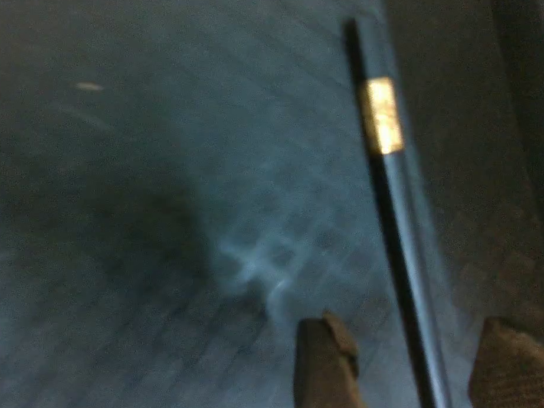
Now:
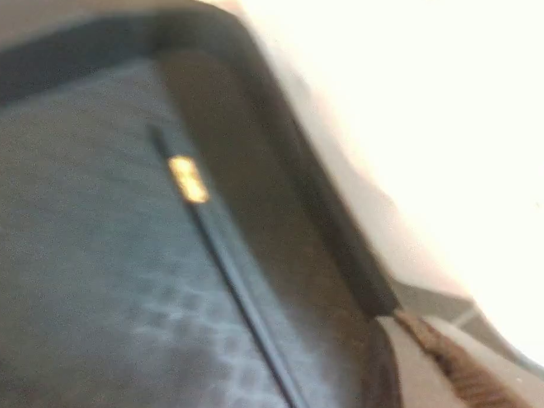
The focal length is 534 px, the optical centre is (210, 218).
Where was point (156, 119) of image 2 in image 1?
[356, 13]
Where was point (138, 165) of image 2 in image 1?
[313, 78]
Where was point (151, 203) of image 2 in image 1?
[317, 138]
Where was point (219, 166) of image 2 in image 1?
[429, 106]
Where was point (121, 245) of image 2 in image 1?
[261, 190]
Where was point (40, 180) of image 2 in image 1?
[172, 68]
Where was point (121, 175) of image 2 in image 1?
[285, 86]
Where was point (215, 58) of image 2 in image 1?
out of view
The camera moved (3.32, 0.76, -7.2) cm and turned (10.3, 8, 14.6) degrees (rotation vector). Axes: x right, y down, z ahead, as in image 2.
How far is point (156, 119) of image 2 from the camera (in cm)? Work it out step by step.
In image 1: (356, 13)
Lens distortion: small
Without the rotation = (356, 13) rotated by (-10.3, -8, -14.6) degrees = (233, 101)
Disparity in x = 233 - 156 = 77 px
Pixels from centre = 233 - 210 = 23 px
Depth = (focal length * move right - pixels from centre * move ahead) / disparity = (534 * 3.32 - 23 * (-7.2)) / 77 = (1772.88 - (-165.6)) / 77 = 1938.48 / 77 = 25.2 cm
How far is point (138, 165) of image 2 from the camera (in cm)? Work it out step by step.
In image 1: (313, 78)
Lens distortion: small
Without the rotation = (313, 78) rotated by (-10.3, -8, -14.6) degrees = (211, 166)
Disparity in x = 211 - 138 = 73 px
Pixels from centre = 211 - 210 = 1 px
Depth = (focal length * move right - pixels from centre * move ahead) / disparity = (534 * 3.32 - 1 * (-7.2)) / 73 = (1772.88 - (-7.2)) / 73 = 1780.08 / 73 = 24.4 cm
